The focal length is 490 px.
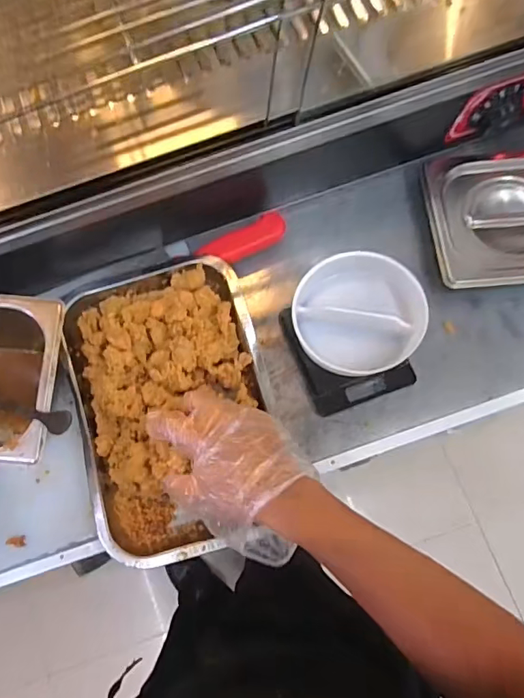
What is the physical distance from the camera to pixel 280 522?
0.370 metres

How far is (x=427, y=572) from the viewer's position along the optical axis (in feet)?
1.160

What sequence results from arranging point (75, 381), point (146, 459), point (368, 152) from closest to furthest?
point (146, 459), point (75, 381), point (368, 152)

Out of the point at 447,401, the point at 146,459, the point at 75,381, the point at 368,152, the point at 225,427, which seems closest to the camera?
the point at 225,427

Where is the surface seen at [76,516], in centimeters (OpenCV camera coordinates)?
(-19.8, 18.0, 48.4)

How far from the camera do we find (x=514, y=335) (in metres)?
0.591

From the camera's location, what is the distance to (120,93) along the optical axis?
510mm

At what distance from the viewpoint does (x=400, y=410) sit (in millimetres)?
537

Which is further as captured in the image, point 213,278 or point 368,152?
point 368,152

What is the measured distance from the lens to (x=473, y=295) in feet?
1.926

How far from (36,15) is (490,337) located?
0.580m

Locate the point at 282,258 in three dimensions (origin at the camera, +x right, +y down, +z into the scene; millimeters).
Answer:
(18, -97, 591)

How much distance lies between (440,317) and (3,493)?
0.502m

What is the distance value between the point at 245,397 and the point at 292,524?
0.163 metres

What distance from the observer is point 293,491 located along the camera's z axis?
1.254 feet

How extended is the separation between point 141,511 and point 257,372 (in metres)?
0.185

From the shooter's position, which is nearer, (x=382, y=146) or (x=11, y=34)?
(x=11, y=34)

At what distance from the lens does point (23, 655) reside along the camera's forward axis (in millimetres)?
1801

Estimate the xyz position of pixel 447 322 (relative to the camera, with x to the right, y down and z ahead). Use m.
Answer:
(0.191, -0.022, 0.579)

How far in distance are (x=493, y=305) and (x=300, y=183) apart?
0.822 ft

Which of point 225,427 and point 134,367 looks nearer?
point 225,427

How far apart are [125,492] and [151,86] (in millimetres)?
404

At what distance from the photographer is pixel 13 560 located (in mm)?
460
